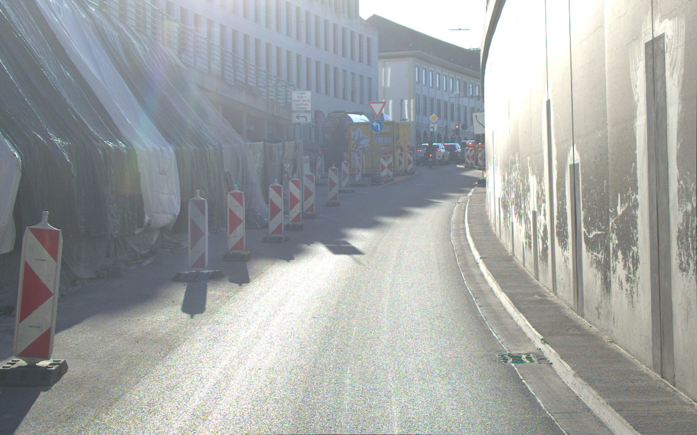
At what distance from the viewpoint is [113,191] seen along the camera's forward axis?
57.6 feet

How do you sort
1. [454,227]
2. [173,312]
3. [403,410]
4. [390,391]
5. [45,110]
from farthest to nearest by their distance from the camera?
[454,227] → [45,110] → [173,312] → [390,391] → [403,410]

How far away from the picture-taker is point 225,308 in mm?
14862

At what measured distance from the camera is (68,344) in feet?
38.6

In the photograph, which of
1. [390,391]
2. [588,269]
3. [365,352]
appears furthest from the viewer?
[588,269]

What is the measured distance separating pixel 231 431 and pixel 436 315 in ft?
21.9

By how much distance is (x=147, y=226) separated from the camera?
2033 centimetres

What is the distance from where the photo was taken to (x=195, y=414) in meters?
8.37

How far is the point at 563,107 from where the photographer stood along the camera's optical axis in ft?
47.1

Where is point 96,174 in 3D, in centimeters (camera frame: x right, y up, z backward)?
(-347, 53, -1725)

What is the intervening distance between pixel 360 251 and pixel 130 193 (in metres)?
5.70

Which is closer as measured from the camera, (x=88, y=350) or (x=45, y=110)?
(x=88, y=350)

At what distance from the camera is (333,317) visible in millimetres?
14062

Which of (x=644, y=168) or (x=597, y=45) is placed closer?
(x=644, y=168)

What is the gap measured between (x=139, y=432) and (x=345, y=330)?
17.7ft

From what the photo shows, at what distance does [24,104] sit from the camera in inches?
610

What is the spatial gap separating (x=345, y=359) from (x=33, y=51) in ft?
28.4

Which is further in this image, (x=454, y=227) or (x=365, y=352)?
(x=454, y=227)

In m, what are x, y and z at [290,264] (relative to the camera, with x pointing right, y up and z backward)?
(-0.94, -0.85, -20.88)

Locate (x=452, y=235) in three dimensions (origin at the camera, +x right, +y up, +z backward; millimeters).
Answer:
(2379, -492, -27885)

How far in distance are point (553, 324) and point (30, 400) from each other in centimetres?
559

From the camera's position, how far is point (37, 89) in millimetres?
16893

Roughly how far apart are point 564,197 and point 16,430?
8.41 meters
